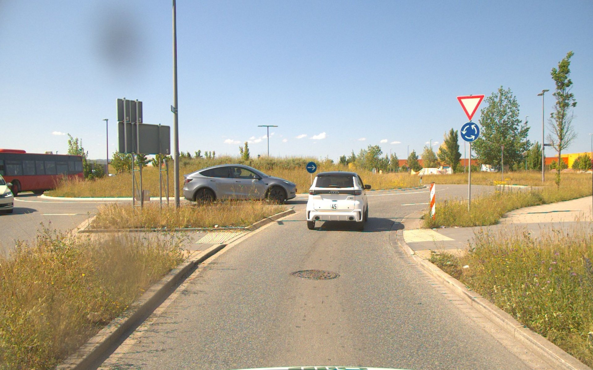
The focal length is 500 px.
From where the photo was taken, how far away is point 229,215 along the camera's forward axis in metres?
13.5

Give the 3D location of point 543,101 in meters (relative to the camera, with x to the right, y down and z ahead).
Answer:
(18.93, -6.01, 38.96)

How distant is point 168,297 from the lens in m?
6.19

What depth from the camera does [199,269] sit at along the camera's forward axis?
795 centimetres

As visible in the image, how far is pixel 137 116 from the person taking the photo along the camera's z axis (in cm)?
1505

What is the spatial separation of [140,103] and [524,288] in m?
12.7

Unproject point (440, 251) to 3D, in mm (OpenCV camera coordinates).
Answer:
(2542, 1205, 9094)

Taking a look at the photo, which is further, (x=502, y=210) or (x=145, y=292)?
(x=502, y=210)

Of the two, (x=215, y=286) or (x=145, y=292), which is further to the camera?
(x=215, y=286)

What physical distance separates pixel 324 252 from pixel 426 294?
136 inches

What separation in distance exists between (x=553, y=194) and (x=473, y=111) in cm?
758

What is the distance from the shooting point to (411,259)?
29.2ft

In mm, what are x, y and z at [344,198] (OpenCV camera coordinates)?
(1105, 413, 12886)

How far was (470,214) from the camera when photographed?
43.6 ft

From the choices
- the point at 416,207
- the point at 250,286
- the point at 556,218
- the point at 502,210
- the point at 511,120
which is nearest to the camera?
the point at 250,286

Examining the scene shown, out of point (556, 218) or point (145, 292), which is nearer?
point (145, 292)

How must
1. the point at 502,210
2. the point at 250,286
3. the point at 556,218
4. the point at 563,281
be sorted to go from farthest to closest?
the point at 502,210, the point at 556,218, the point at 250,286, the point at 563,281

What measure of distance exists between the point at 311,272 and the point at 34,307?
4.35 m

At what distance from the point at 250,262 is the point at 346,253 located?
6.41ft

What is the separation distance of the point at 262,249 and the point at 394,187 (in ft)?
65.1

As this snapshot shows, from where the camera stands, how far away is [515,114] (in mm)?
60475

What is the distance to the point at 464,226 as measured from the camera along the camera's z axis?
1282cm

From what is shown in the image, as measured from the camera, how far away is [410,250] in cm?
971
